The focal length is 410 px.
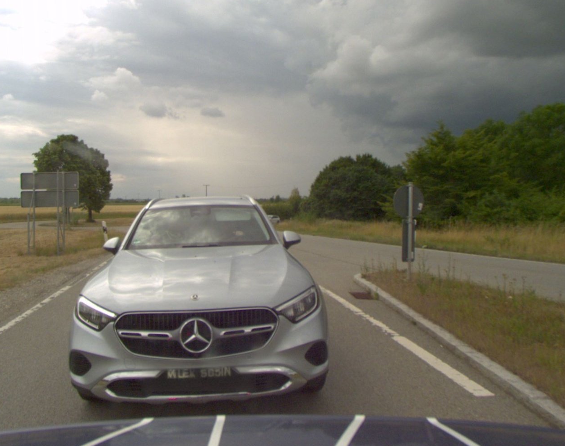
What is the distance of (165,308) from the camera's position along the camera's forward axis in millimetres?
2624

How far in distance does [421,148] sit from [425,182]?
2.20 metres

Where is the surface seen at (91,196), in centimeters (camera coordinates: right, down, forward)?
(-2148, -291, 4296)

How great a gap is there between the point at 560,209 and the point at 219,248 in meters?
21.7

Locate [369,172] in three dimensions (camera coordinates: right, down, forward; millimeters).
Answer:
(8294, -5188, 43156)

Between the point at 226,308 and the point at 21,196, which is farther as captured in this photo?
the point at 21,196

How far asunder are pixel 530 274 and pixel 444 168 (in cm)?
1600

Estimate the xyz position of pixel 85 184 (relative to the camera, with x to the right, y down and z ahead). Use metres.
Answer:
(-18.36, -3.52, 35.46)

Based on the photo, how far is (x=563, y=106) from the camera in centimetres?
2807

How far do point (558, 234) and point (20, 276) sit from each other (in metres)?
20.5

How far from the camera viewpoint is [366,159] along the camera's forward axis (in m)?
53.0

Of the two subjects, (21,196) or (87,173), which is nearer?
(21,196)

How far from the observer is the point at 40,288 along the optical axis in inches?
310

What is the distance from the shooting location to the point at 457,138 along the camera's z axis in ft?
84.2

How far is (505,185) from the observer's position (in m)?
25.9

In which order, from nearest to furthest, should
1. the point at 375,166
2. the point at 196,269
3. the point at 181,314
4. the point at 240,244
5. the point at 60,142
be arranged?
1. the point at 181,314
2. the point at 196,269
3. the point at 240,244
4. the point at 60,142
5. the point at 375,166

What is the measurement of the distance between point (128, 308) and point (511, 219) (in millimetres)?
23641

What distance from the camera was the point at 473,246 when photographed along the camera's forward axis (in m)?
17.5

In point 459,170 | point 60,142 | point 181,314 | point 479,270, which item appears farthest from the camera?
point 60,142

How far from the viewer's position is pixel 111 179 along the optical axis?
4280cm

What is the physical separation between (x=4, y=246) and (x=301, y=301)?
58.1ft

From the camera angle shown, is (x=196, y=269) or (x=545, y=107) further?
(x=545, y=107)

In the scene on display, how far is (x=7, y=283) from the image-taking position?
28.1 feet
